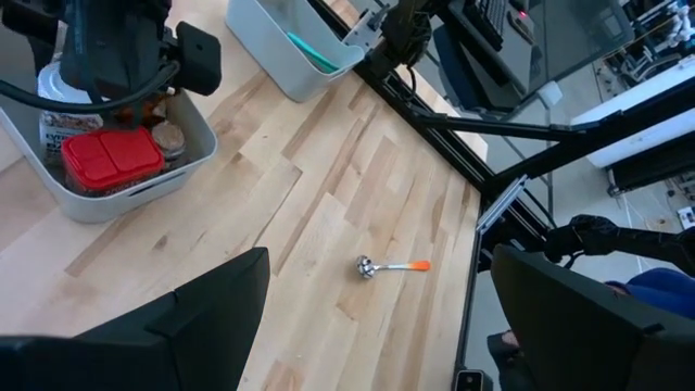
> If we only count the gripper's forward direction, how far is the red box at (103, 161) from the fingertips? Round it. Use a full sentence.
The red box lies ahead of the gripper tips, along the gripper axis, by 18 cm.
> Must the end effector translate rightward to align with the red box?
no
